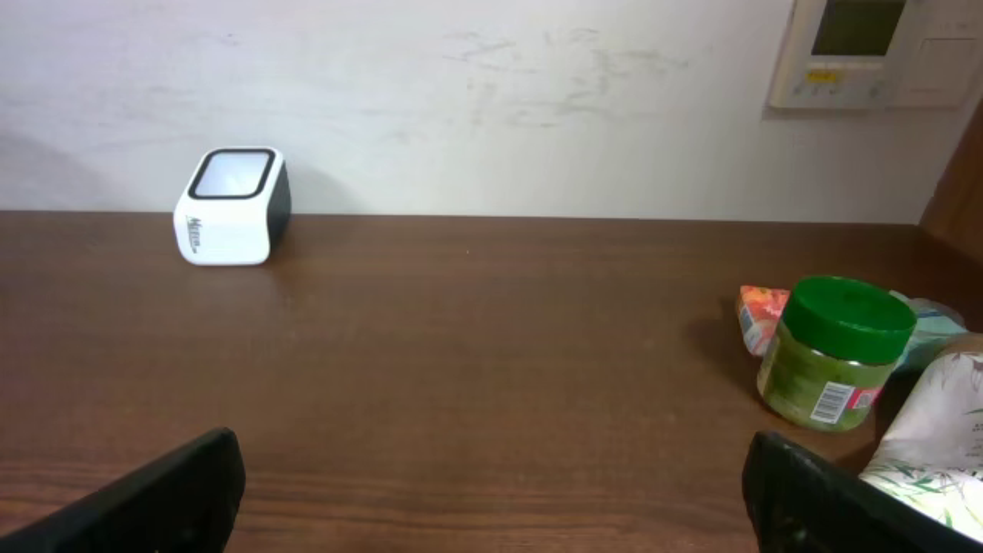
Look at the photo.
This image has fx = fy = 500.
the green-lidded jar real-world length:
10 centimetres
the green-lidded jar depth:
28 centimetres
